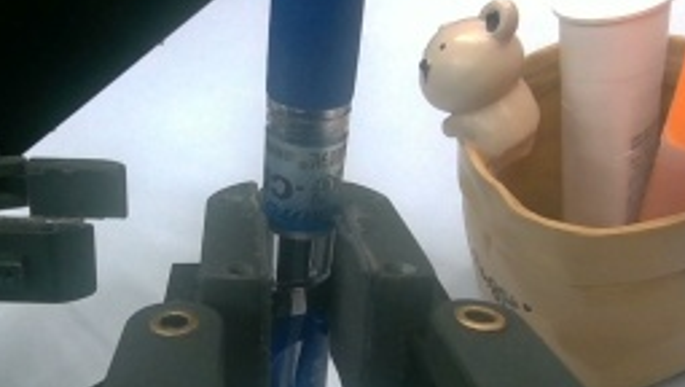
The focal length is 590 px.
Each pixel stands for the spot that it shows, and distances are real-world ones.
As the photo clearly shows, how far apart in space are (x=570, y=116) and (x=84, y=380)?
22.0 cm

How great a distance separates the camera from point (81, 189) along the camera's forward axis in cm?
22.1

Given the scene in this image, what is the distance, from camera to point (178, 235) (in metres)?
0.30

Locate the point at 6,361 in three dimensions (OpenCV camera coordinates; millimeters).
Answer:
(-171, 85, 271)

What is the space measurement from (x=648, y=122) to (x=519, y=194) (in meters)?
0.04

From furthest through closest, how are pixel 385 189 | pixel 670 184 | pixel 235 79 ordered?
pixel 235 79, pixel 385 189, pixel 670 184

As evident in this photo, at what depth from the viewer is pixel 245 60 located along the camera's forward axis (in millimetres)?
427

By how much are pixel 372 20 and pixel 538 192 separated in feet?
0.81

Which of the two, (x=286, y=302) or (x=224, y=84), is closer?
(x=286, y=302)

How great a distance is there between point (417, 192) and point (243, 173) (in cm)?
10.5

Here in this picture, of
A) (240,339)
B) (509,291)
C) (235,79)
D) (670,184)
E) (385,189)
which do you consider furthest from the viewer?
(235,79)

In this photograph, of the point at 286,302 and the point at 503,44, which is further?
the point at 503,44

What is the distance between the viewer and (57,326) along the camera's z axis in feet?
0.92

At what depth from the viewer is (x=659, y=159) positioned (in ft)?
0.45

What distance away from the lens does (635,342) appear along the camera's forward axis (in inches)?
6.18

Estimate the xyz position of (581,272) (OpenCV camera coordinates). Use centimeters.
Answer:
(5.4, 1.8, 14.1)

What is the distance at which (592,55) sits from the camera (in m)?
0.16

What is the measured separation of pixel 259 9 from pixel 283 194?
0.45 m

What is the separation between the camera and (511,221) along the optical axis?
14.7 cm

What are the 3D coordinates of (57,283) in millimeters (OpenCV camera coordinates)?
(-82, 26, 158)

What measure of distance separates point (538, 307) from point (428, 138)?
0.15 m

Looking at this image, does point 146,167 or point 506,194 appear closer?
point 506,194

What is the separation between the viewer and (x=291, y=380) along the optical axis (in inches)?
3.76
